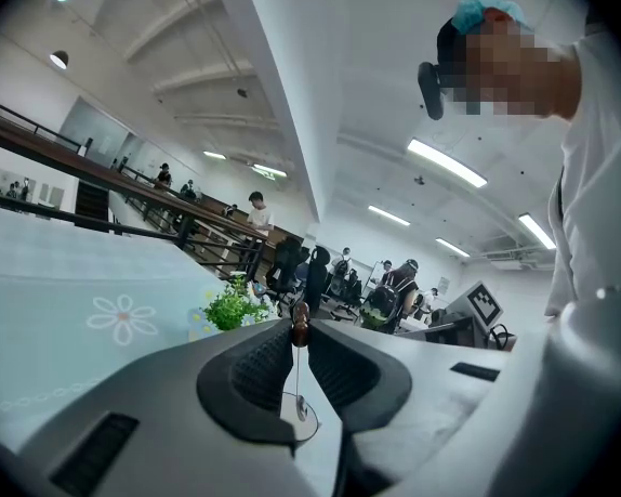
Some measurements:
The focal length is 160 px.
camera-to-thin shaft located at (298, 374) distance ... 1 ft.
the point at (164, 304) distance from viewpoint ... 1 ft.
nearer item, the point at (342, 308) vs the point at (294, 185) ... The point at (342, 308).
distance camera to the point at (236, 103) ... 9 ft.
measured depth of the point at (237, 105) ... 9 ft.
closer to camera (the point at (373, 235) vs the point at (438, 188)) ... The point at (438, 188).
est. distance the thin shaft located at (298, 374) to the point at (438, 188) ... 14 ft.
